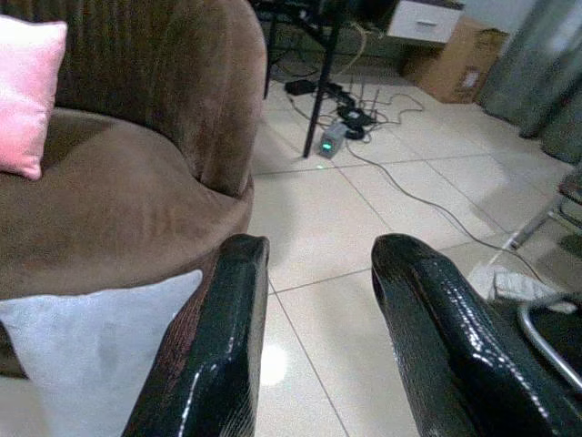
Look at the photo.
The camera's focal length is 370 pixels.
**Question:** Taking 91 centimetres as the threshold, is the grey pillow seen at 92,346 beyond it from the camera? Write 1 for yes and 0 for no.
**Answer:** 0

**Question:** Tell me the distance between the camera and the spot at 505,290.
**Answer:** 119.9 centimetres.

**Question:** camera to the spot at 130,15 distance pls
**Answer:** Its depth is about 79.1 centimetres.

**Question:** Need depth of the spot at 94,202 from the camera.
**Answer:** 63.8 centimetres.

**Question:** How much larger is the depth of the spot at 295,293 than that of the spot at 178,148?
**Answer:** 23.2 centimetres more distance.

